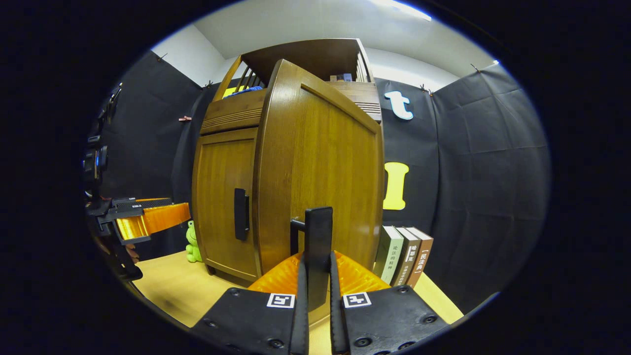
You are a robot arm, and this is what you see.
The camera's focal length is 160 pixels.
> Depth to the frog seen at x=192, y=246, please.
That's 488mm.
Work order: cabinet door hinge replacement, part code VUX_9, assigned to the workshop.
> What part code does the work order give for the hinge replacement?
The part code given is VUX_9.
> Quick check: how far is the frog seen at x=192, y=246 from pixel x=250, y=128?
Roughly 630mm in a straight line.
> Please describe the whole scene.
A brown wooden cabinet with two doors stands on a pale wooden surface, with one door swung partly open toward the camera. Some books stand to its right and a green toy sits to its left, with dark cloth hung behind. A black and orange gripper reaches in from the bottom, and another similar device is visible at the left.
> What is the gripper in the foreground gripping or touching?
A black door handle.
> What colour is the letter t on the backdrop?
The letter t is pale blue or white.
